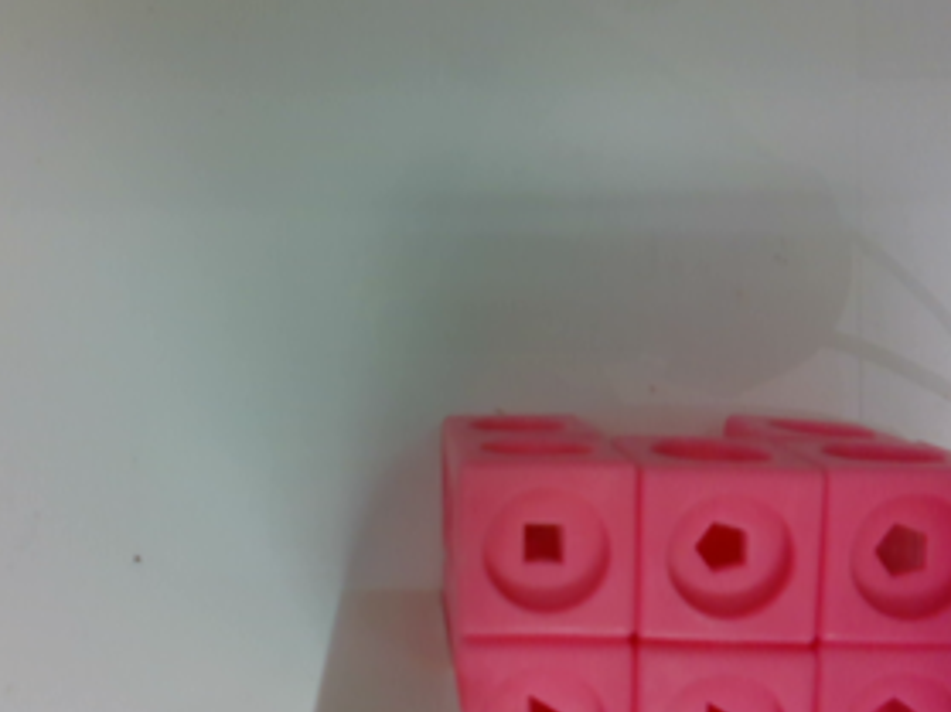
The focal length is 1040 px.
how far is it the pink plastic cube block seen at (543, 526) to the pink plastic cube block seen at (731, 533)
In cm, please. About 2.1 cm
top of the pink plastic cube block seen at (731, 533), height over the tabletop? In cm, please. About 3.9 cm
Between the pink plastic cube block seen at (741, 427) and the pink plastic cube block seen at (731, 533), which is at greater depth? The pink plastic cube block seen at (741, 427)
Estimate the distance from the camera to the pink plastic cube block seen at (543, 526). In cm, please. About 11.4 cm
